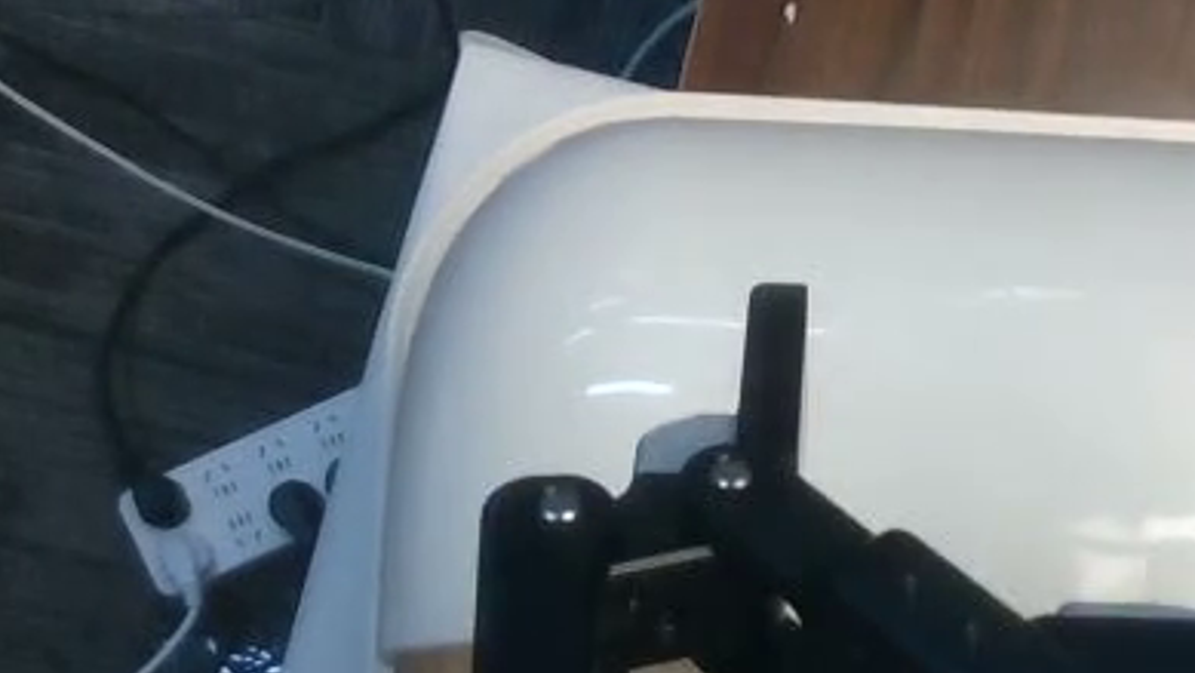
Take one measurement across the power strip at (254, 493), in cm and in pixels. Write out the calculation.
Actual size ≈ 8.4 cm
Edges: (233, 445), (280, 548)
Size in pixels = √((280 − 233)² + (548 − 445)²) = 113 px
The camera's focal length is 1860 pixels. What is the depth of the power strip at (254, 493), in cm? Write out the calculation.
Distance = focal length × actual size ÷ size in pixels = 1860 × 8.4 ÷ 113 = 138.3 cm
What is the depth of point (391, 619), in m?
0.356
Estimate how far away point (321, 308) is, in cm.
142.1
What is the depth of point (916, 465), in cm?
36.1
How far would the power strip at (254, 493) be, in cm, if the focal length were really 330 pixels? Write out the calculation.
Distance = focal length × actual size ÷ size in pixels = 330 × 8.4 ÷ 113 = 24.5 cm
